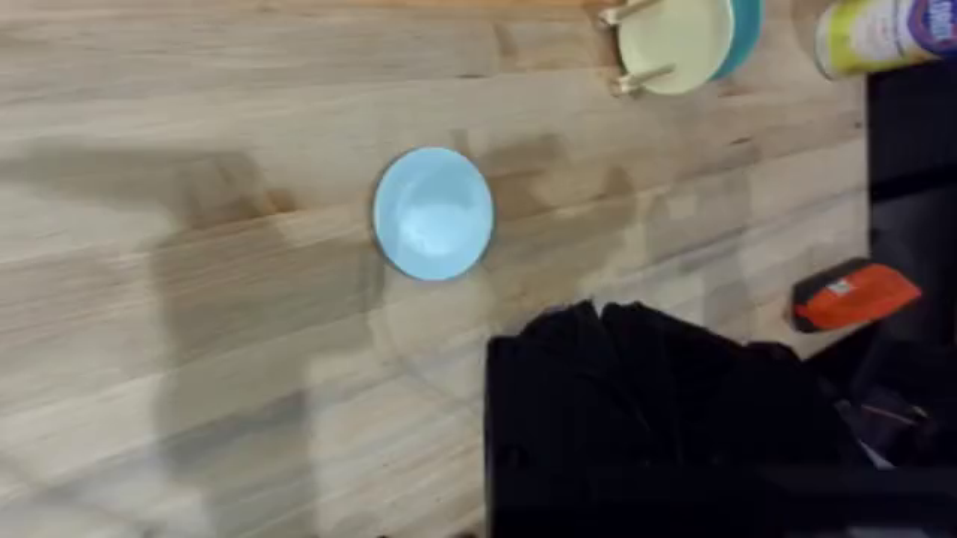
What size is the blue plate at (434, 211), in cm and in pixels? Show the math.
True span ≈ 11.4 cm
Opposite edges: (433, 148), (433, 280)
Span in the image = 280 - 148 = 132 px
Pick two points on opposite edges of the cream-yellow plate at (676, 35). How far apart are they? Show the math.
True span ≈ 10.9 cm
Opposite edges: (619, 47), (728, 47)
Span in the image = 728 - 619 = 109 px
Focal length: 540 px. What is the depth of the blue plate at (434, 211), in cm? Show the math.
Depth = focal length * true span / span in the image = 540 * 11.4 / 132 = 46.6 cm
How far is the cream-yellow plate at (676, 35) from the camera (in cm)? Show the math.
Depth = focal length * true span / span in the image = 540 * 10.9 / 109 = 54.0 cm
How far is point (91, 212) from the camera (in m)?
0.351
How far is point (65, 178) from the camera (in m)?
0.343
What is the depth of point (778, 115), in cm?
74.2
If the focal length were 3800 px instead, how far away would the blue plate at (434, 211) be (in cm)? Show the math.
Depth = focal length * true span / span in the image = 3800 * 11.4 / 132 = 328.2 cm
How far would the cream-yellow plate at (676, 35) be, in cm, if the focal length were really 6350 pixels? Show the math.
Depth = focal length * true span / span in the image = 6350 * 10.9 / 109 = 635.0 cm
